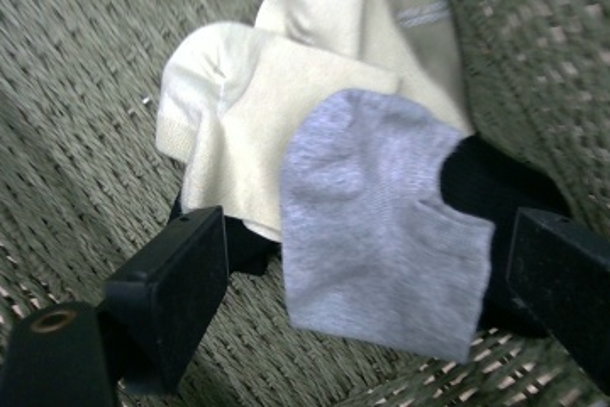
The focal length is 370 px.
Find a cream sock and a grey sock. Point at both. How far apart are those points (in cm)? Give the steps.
Cream sock: at (246, 80), depth ≈ 15.5 cm
Grey sock: at (385, 253), depth ≈ 14.0 cm
Gap across the image ≈ 9.1 cm
Depth gap = 15.5 - 14.0 = 1.5 cm
Total distance = √(gap across the image² + depth gap²) = √(9.1² + 1.5²) = 9.2 cm
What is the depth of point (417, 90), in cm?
16.2
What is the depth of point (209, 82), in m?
0.165
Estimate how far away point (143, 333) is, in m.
0.065
